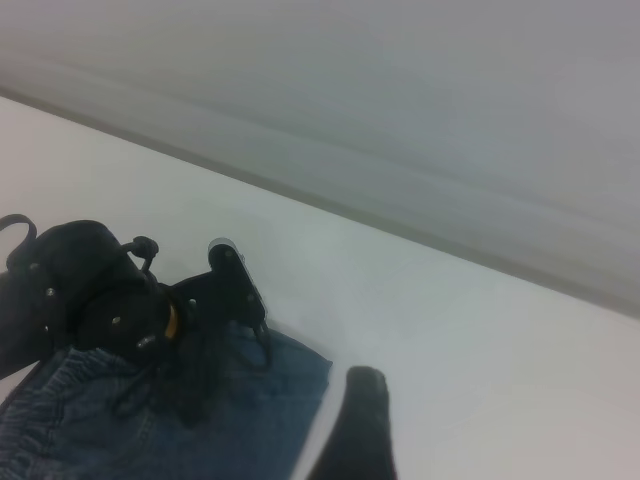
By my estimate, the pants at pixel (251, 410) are 58 centimeters from the camera.
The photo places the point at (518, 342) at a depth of 64 centimeters.
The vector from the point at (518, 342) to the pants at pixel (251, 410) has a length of 29 centimeters.
